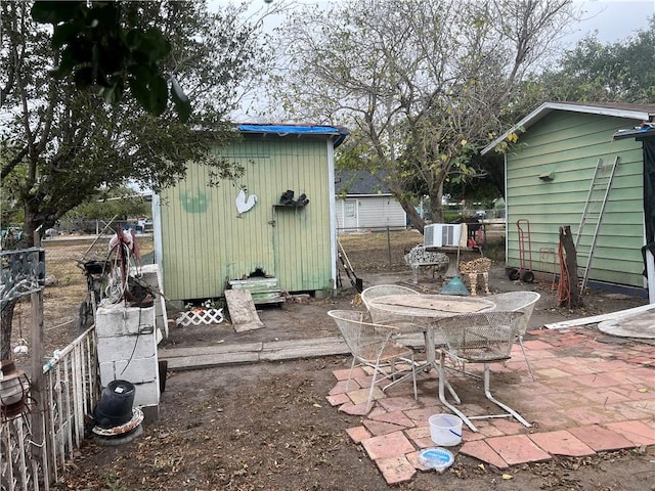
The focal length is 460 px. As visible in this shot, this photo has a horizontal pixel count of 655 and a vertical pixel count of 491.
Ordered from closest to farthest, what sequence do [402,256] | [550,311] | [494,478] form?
[494,478] < [550,311] < [402,256]

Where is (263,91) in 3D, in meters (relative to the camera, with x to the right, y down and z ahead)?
(-0.90, -2.17, 6.41)

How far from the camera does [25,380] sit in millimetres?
2355

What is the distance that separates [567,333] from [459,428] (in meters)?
3.23

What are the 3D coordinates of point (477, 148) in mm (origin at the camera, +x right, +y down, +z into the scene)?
(3614, -2332, 10984)

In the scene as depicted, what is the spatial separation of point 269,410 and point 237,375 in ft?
3.26

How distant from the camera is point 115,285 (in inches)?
147

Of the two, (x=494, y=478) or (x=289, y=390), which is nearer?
(x=494, y=478)

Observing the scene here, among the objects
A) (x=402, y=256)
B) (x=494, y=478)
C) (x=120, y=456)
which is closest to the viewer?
(x=494, y=478)

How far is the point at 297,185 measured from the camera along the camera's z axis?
8297mm

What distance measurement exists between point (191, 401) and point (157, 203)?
445 cm

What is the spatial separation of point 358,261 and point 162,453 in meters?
11.0

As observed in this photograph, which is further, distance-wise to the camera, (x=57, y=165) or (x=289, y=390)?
(x=289, y=390)

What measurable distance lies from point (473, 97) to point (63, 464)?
9352mm

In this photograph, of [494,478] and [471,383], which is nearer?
[494,478]

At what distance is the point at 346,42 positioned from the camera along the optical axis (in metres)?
9.39

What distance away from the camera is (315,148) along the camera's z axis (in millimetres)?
8383

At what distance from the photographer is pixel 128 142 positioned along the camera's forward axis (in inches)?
123

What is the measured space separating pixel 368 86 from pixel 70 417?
8.32m

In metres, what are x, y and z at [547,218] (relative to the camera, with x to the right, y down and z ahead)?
(4.45, -0.55, 9.23)

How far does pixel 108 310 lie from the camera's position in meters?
3.39

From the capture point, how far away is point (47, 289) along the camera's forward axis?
33.0 ft

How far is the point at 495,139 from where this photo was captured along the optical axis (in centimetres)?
990
